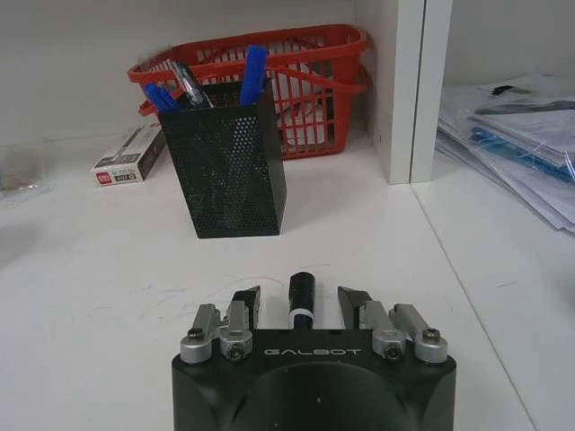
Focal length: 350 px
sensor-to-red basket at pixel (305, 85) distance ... 0.333 m
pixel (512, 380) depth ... 0.167 m
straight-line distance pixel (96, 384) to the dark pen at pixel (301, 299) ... 0.122 m
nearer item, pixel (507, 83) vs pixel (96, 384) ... pixel (96, 384)
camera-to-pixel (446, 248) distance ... 0.246 m
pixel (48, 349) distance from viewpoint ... 0.214 m
